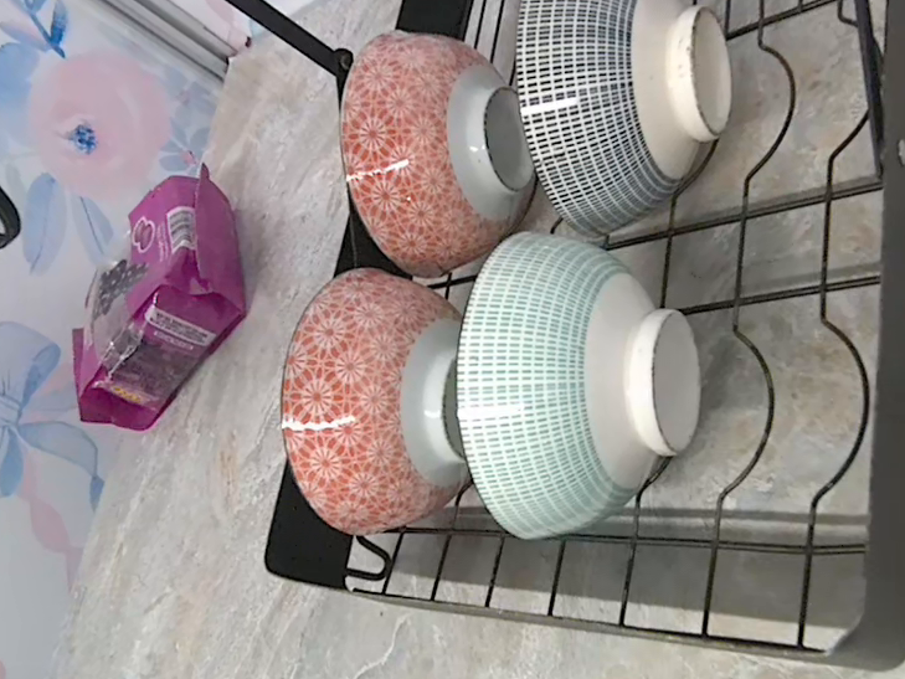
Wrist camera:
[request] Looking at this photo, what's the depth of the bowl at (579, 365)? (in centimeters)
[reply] 28.8
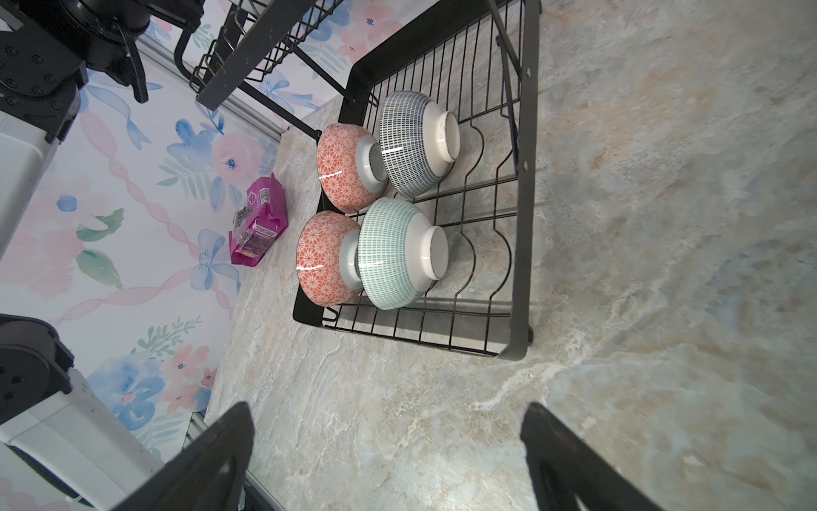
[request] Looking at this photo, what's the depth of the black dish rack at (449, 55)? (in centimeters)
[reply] 43.6
